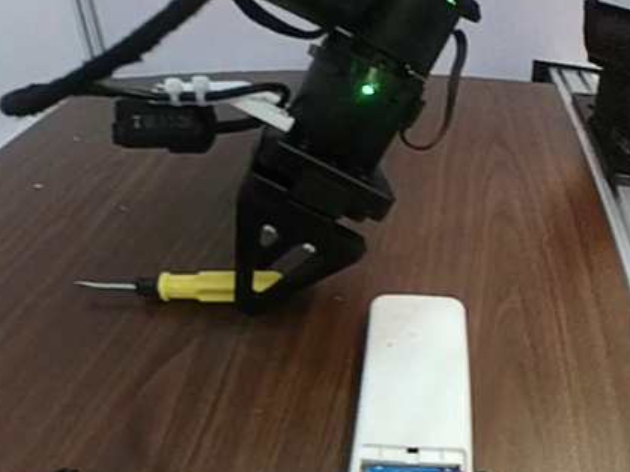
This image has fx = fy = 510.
> The surface at (496,176): how much farther than the surface at (122,375)?
About 141mm.
> Guess how far the surface at (511,66) is from the lens.
About 658mm.
> At what distance from the camera does the surface at (504,131) appear?
About 485mm.
> What distance separates the surface at (496,176) from the surface at (511,66)?
About 332mm.
> Next, the distance between the surface at (504,131) and the surface at (6,397).
About 488mm.
> Tell me the distance from the camera to the surface at (566,44).
About 618mm.
